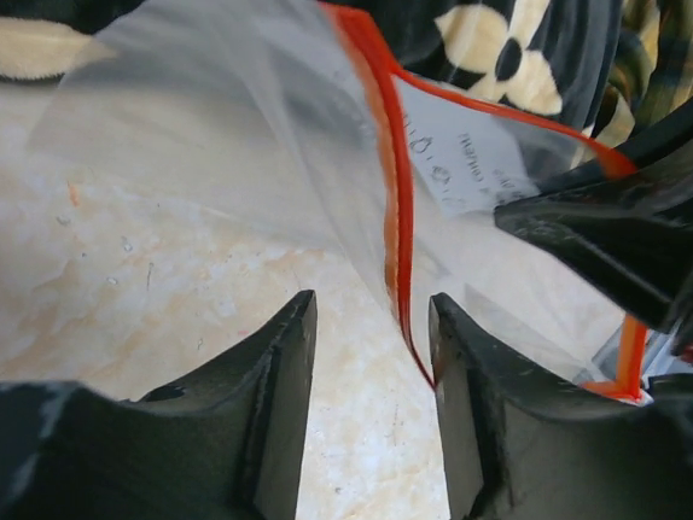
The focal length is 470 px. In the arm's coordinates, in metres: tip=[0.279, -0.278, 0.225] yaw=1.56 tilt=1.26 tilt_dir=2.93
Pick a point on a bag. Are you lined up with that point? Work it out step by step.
Bag: pixel (298, 170)
Where the gripper would land if lowered vertically: (214, 360)
Offset right in the image ≈ 0.051 m
Offset up in the image ≈ 0.155 m
Image right, in the arm's axes = (cos(yaw), sin(yaw)) = (cos(1.56), sin(1.56)) = (0.011, 1.000)
Image up, in the arm's axes = (-sin(yaw), cos(yaw)) = (-1.000, 0.011)
Move = offset right × image right + offset up × image up = 0.051 × (0.011, 1.000) + 0.155 × (-1.000, 0.011) = (-0.154, 0.053) m
Target = tip + move = (0.279, -0.278) + (-0.154, 0.053) = (0.125, -0.225) m
Length of the move = √((-0.154)² + 0.053²) = 0.163 m
Lined up (within 0.02 m)? 0.163 ≥ 0.02, so no
